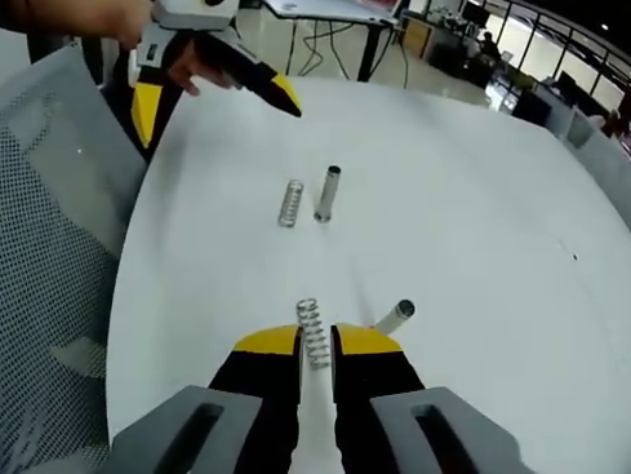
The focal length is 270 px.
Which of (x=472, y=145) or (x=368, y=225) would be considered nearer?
(x=368, y=225)

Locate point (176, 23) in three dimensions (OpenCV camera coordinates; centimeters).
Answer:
(-12.1, -18.1, 15.9)

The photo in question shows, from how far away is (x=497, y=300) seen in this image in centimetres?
22.9

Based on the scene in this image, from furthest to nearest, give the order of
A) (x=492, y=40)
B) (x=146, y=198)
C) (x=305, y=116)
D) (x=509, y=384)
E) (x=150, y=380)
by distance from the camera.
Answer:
(x=492, y=40) → (x=305, y=116) → (x=146, y=198) → (x=509, y=384) → (x=150, y=380)

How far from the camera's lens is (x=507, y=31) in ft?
10.025

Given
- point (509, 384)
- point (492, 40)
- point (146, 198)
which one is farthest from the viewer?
point (492, 40)

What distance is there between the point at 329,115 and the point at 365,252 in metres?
0.253

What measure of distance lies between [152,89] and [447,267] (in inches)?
11.61

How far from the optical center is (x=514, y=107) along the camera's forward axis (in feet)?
10.339

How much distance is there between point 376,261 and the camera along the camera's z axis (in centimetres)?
23.8

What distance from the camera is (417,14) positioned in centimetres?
353.5

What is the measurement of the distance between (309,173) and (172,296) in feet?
0.627

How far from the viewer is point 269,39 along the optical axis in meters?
2.773

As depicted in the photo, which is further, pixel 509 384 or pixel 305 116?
pixel 305 116

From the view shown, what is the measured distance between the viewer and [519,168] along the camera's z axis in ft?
1.407

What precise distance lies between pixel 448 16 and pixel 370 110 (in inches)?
203.94

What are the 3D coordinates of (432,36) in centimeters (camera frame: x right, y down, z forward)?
(199.6, -322.1, 330.6)

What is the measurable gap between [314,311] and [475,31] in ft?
17.624

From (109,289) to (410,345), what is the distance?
260mm

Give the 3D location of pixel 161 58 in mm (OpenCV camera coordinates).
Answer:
(-123, -138, 158)

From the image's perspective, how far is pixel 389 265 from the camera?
238mm

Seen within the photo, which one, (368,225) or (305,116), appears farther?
(305,116)

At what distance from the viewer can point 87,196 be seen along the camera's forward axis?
18.1 cm
